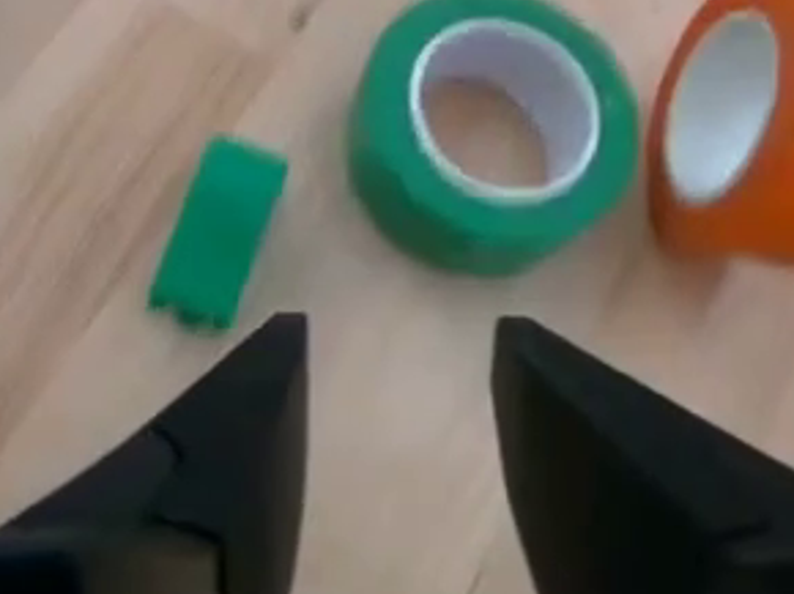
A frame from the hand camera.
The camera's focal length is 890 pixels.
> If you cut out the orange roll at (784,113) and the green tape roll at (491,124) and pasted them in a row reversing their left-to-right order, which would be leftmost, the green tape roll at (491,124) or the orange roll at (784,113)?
the orange roll
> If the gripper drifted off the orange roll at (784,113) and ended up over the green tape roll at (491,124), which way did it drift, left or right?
left
